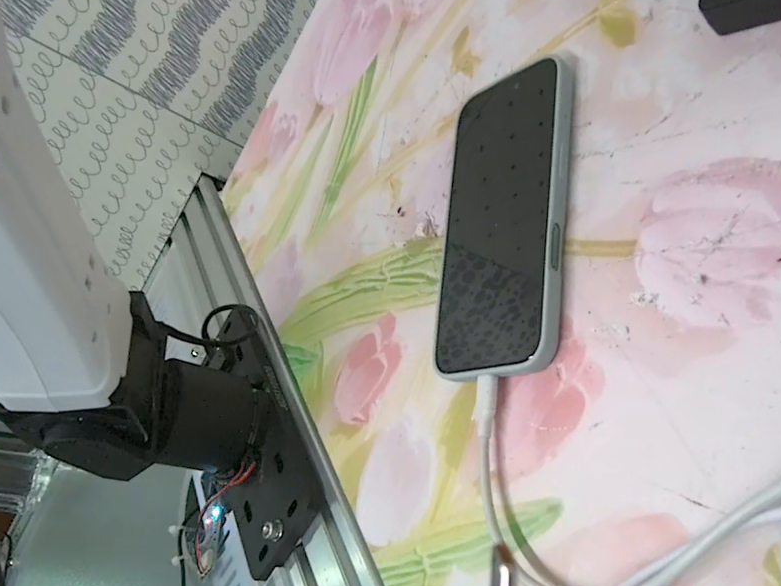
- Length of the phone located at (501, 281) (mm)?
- My estimate is 150 mm.
